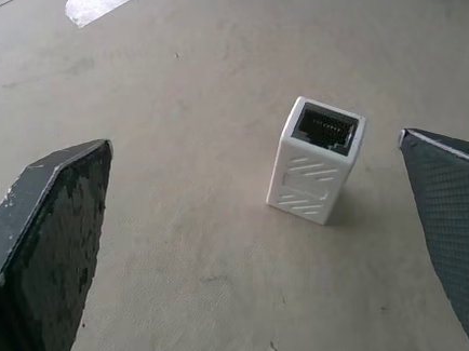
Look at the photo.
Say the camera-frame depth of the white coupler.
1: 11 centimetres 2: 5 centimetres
1: 11 centimetres
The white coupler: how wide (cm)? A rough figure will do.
2 centimetres
